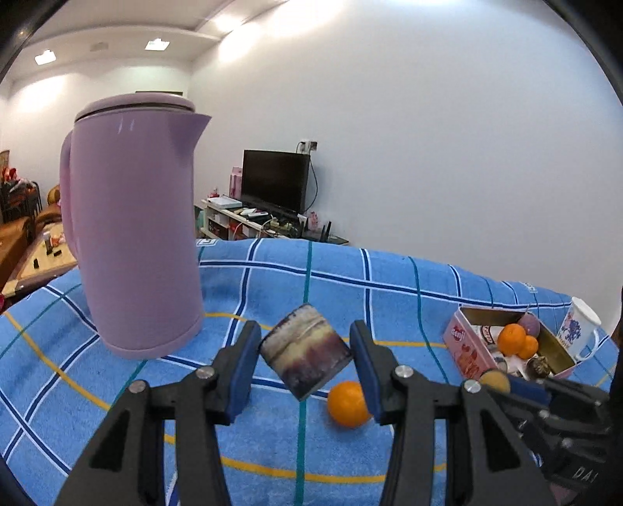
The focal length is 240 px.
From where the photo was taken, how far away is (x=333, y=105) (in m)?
1.437

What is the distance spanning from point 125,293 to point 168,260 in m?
0.049

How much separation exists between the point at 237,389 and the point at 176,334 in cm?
16.3

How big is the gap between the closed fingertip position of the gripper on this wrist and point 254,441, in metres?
0.100

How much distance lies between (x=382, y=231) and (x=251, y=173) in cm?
124.4

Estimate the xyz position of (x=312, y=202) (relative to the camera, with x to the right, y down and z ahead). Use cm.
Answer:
(5.6, -49.3, 178.0)

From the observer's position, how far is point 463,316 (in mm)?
241

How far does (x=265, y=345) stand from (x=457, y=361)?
253 millimetres

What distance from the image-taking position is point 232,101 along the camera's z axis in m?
2.188

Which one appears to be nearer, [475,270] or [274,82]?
[475,270]

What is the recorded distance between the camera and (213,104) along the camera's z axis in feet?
8.075

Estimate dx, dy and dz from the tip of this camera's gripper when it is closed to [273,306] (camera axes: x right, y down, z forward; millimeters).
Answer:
(-37, 12, 147)

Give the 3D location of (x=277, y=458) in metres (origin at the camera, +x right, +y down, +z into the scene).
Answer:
(-0.019, 0.134, 0.126)

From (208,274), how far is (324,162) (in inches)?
60.99

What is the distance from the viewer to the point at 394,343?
0.843 feet

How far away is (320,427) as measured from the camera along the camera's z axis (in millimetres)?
153

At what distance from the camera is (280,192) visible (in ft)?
5.876

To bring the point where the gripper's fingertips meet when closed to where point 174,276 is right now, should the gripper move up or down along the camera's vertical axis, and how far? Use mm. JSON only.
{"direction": "up", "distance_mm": 26}

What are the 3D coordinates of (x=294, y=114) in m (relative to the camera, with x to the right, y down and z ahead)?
(-0.081, -1.258, 1.683)

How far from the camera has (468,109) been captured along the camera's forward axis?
0.872 metres

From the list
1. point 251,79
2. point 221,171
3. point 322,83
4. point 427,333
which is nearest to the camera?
point 427,333

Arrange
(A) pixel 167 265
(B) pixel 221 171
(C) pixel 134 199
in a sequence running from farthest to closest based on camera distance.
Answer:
1. (B) pixel 221 171
2. (A) pixel 167 265
3. (C) pixel 134 199

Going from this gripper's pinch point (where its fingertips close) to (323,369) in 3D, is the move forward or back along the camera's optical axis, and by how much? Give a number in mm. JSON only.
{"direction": "back", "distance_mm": 40}

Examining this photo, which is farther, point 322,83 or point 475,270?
point 322,83

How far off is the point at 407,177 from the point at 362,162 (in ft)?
1.078

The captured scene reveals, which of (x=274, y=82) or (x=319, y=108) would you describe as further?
(x=274, y=82)

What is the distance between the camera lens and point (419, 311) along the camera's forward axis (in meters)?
0.294
